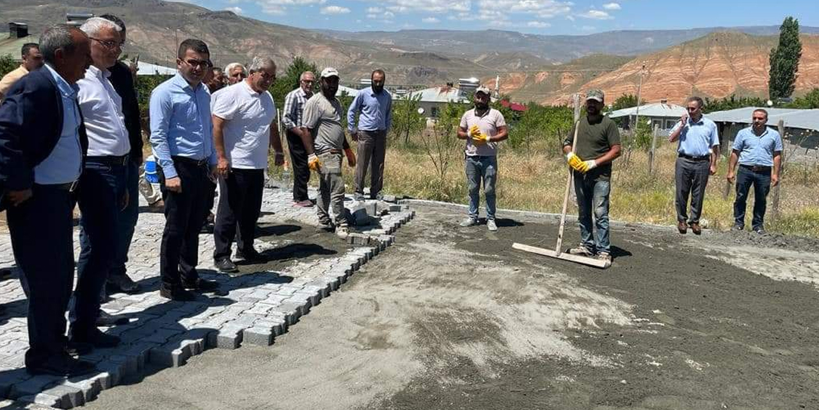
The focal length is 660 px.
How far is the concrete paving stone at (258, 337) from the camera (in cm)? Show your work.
Edges: (243, 334), (274, 337)
Real size: about 23.1 cm
Apparent size = sqrt((274 - 243)^2 + (337 - 334)^2) = 31 px
Depth = focal length * real size / apparent size = 660 * 23.1 / 31 = 491.8 cm
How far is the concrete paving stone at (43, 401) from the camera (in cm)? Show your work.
Edges: (17, 399), (63, 409)
Real size: about 26.1 cm
Apparent size = sqrt((63 - 17)^2 + (409 - 399)^2) = 47 px
Depth = focal length * real size / apparent size = 660 * 26.1 / 47 = 366.5 cm
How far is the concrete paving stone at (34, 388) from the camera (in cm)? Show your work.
Edges: (9, 397), (60, 378)
Real size: about 31.0 cm
Apparent size = sqrt((60 - 9)^2 + (397 - 378)^2) = 54 px
Depth = focal length * real size / apparent size = 660 * 31.0 / 54 = 378.9 cm
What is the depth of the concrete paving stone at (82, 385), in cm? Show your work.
Edges: (64, 385), (98, 380)
Real size: about 20.3 cm
Apparent size = sqrt((98 - 64)^2 + (385 - 380)^2) = 34 px
Depth = focal length * real size / apparent size = 660 * 20.3 / 34 = 394.1 cm
